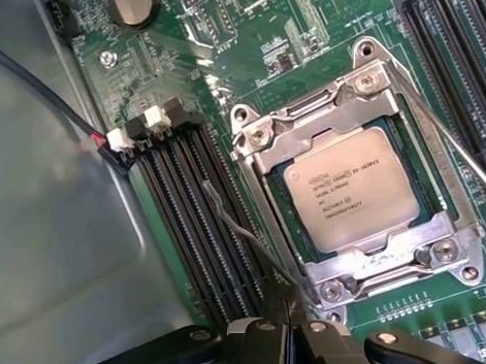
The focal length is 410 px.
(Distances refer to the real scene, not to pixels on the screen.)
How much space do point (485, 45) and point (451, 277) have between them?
0.086m

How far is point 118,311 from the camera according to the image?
157 mm

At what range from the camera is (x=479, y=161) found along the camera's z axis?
145 millimetres

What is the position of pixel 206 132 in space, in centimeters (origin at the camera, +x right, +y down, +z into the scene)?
(-1.6, -2.1, 17.7)

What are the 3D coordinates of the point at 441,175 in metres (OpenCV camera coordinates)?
(0.074, -0.003, 0.150)

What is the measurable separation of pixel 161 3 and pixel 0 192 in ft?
0.344

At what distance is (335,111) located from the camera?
0.154 m

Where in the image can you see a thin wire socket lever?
[237,232]

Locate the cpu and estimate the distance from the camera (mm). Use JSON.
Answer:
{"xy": [349, 190], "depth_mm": 155}

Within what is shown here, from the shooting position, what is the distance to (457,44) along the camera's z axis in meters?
0.143

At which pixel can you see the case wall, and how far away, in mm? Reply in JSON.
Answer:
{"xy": [14, 246], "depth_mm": 128}

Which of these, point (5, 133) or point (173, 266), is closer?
point (5, 133)

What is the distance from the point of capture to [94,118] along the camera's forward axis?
0.193 m

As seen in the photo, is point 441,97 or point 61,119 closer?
point 441,97

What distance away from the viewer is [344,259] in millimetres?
158

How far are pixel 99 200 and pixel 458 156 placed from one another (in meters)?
0.144

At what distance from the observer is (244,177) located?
17.4 centimetres

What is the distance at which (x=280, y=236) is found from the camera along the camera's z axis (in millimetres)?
171

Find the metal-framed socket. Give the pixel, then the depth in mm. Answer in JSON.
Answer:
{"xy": [256, 132], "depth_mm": 167}

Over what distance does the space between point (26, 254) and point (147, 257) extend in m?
0.062

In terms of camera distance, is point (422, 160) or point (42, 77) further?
point (42, 77)
